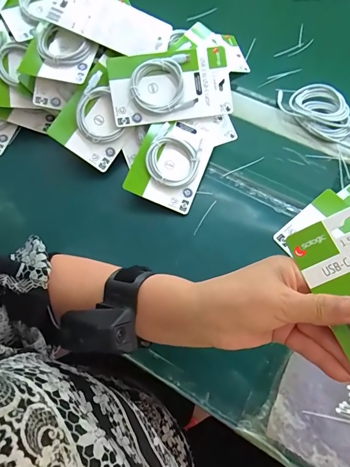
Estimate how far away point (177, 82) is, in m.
0.488
